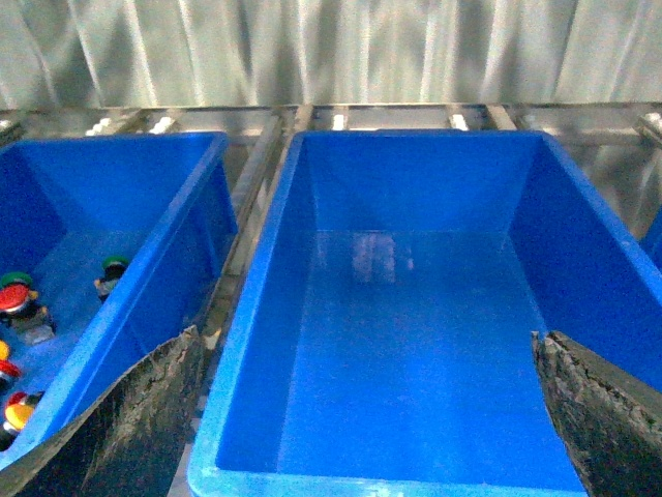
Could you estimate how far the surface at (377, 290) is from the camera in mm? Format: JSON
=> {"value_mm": 593}
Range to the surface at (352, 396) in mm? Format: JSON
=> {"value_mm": 456}
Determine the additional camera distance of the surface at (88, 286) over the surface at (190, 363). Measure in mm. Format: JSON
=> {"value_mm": 523}
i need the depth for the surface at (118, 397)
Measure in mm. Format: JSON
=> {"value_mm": 76}
